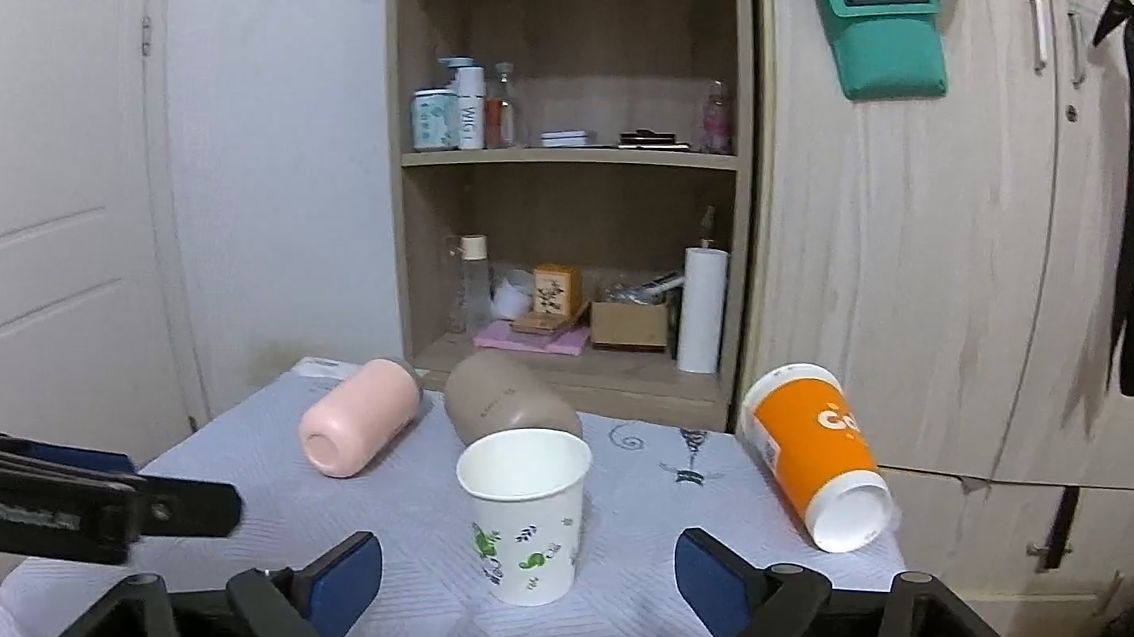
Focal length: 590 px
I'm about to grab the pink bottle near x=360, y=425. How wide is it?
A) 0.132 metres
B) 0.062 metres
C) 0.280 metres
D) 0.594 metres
B)
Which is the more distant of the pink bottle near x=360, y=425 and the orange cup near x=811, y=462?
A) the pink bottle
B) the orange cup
A)
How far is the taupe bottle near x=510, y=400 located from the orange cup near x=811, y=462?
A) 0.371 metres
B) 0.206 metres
B)
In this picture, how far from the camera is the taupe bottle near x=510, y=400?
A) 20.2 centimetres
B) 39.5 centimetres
B)
